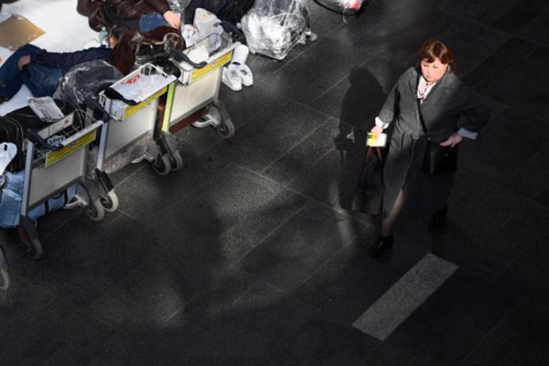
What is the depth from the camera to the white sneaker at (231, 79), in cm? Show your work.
Edge pixels: (232, 65), (232, 90)
Actual size across the view ≈ 22.2 cm
Size in pixels = 90 - 65 = 25 px
Focal length ≈ 1170 px
Depth = focal length × actual size / size in pixels = 1170 × 22.2 / 25 = 1039.0 cm
